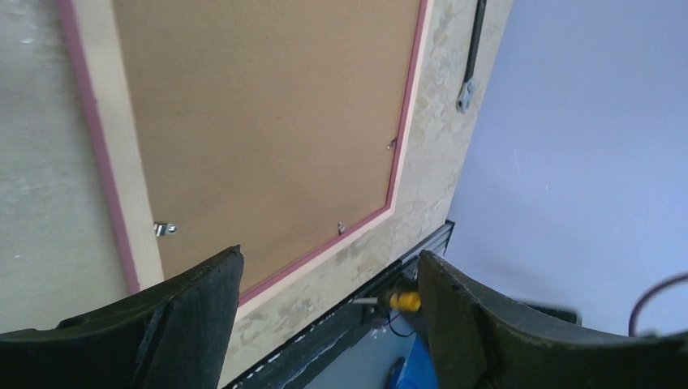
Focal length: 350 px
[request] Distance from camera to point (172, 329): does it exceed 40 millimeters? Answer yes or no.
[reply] yes
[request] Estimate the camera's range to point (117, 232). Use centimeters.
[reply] about 20.8 centimeters
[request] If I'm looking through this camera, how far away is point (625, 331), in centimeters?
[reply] about 70.9 centimeters
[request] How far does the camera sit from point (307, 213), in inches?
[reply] about 14.0 inches
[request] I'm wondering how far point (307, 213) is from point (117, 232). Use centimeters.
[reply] about 17.8 centimeters
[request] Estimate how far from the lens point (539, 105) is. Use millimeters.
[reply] about 715 millimeters
